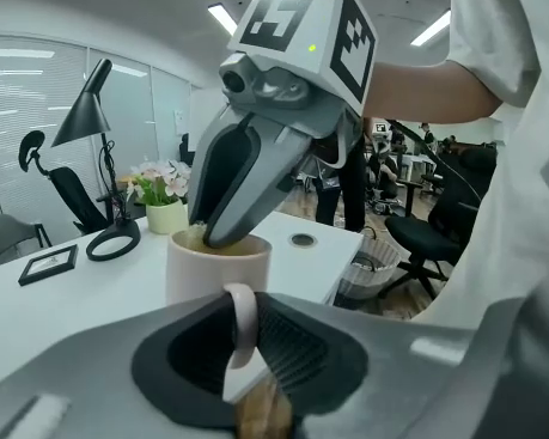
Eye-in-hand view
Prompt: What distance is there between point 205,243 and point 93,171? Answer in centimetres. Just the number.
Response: 234.0

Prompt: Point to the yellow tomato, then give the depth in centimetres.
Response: no yellow tomato visible

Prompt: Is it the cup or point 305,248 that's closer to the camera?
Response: cup

